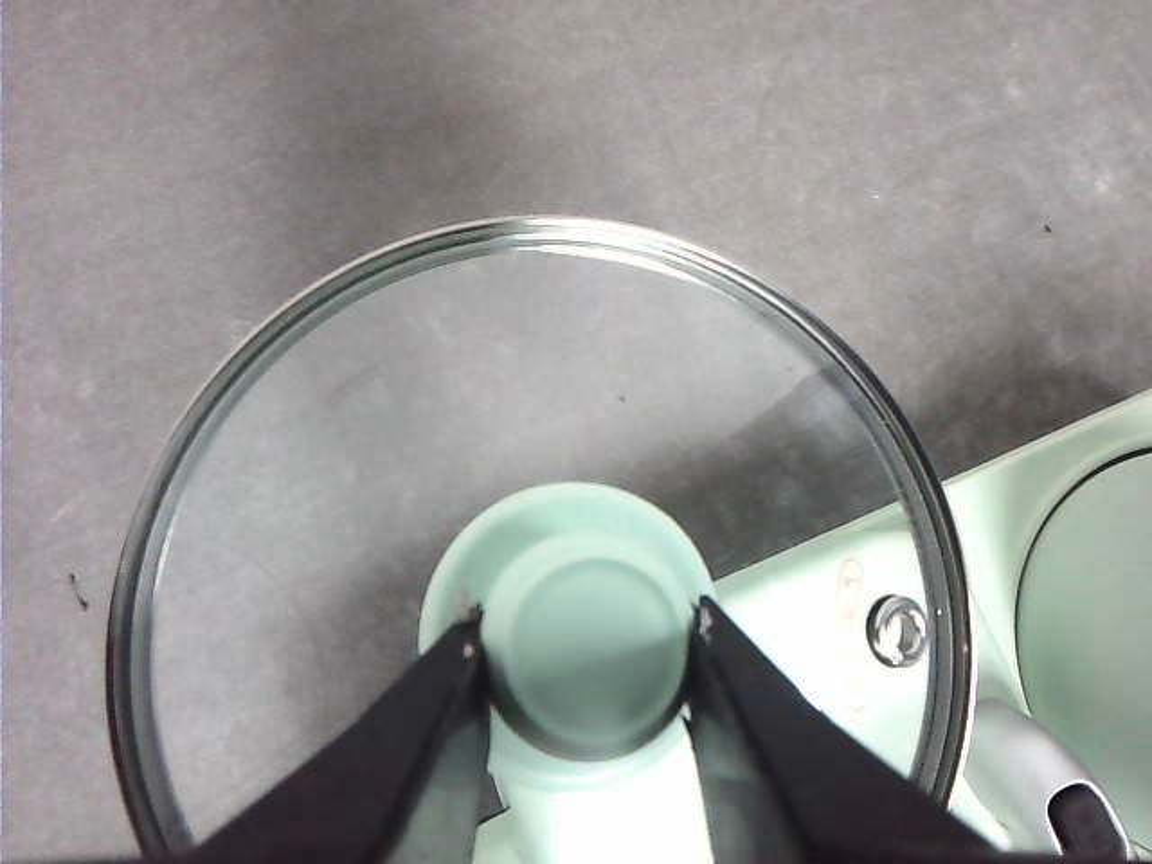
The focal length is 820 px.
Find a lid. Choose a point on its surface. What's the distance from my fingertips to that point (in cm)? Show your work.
Where the fingertips would meet: at (595, 629), depth ≈ 12.3 cm
Lid: at (477, 364), depth ≈ 35.9 cm
Ahead = object depth - fingertip depth = 35.9 - 12.3 = 23.6 cm
Right of the fingertips ≈ -5.0 cm
Down from the fingertips ≈ -6.0 cm
Total distance = sqrt(ahead^2 + right^2 + down^2) = sqrt(23.6^2 + (-5.0)^2 + (-6.0)^2) = 24.9 cm
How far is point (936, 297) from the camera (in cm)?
38.3
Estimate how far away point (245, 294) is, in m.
0.354
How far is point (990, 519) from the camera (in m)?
0.306
